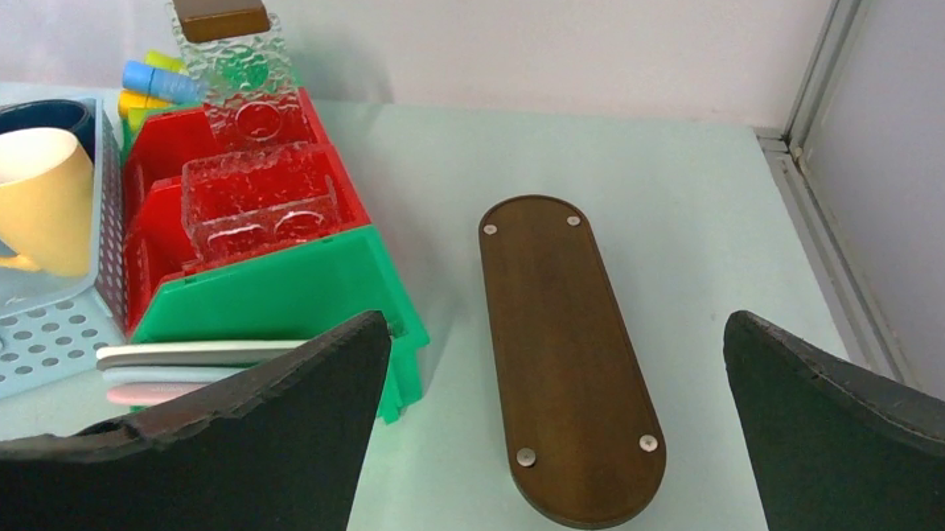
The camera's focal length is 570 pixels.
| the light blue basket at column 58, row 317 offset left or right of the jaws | Left 330 mm |
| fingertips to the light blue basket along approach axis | 123 mm |
